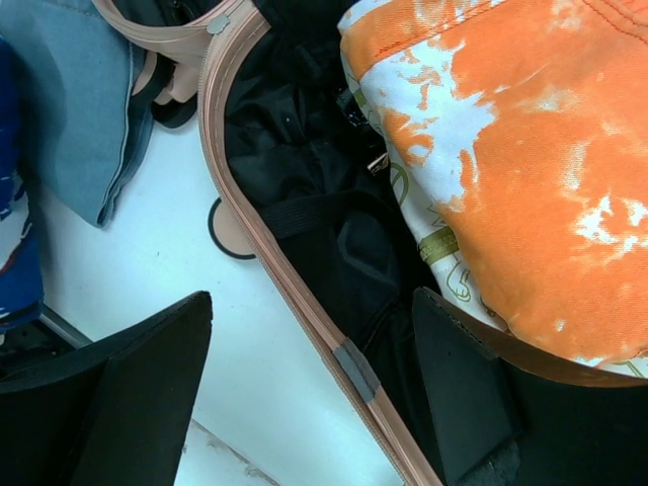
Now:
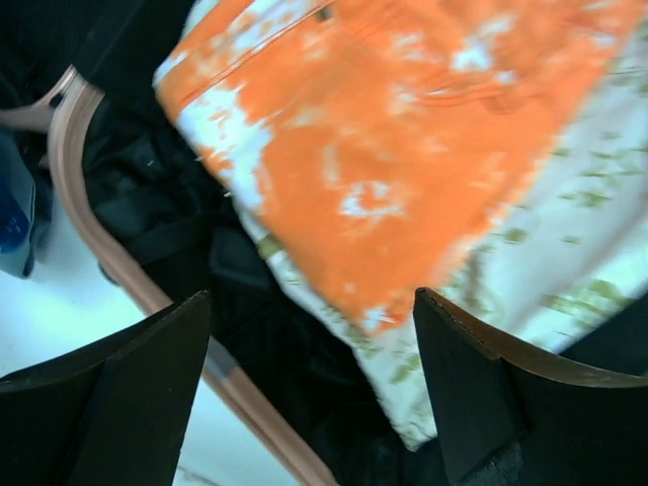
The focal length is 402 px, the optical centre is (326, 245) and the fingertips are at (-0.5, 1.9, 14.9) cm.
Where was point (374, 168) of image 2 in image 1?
[637, 184]
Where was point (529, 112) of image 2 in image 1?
out of view
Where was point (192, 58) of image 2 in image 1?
[408, 0]
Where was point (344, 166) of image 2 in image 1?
[596, 174]
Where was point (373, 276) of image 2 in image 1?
[601, 320]
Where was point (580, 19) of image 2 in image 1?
out of view
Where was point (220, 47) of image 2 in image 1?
out of view
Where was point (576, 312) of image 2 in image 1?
out of view
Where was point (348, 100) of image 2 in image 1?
[618, 90]
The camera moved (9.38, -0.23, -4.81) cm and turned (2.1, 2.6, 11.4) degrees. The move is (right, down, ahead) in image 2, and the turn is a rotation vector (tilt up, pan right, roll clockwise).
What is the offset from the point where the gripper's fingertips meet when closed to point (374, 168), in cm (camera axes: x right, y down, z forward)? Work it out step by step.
In image 1: (637, 184)
Lens distortion: small
Corrected for the turn = (637, 184) rotated by (-2.1, -2.6, -11.4) degrees = (591, 145)
Shift in x = 591 - 374 = 217 px
Pixels from centre = 591 - 326 = 265 px
Depth = (focal length * move right - pixels from centre * move ahead) / shift = (402 * 9.38 - 265 * (-4.81)) / 217 = (3770.76 - (-1274.65)) / 217 = 5045.41 / 217 = 23.3 cm
Right of the camera = (x - centre x) * depth / focal length = (374 - 326) * 23.3 / 402 = 2.8 cm
Down from the camera = (y - centre y) * depth / focal length = (168 - 245) * 23.3 / 402 = -4.5 cm
Offset = (right, down, depth) - fingertips = (2.8, -4.5, 23.3) - (-0.5, 1.9, 14.9) = (3.3, -6.4, 8.4) cm
Is that point where the fingertips would close? no
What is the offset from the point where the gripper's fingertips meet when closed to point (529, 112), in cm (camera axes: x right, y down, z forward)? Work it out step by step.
In image 1: out of view, so can't triangulate
Estimated depth ~ 23.0 cm
Right of the camera ~ 11.8 cm
Down from the camera ~ -7.7 cm
Offset = (right, down, depth) - fingertips = (11.8, -7.7, 23.0) - (-0.5, 1.9, 14.9) = (12.3, -9.6, 8.1) cm
Is that point where the fingertips would close? no
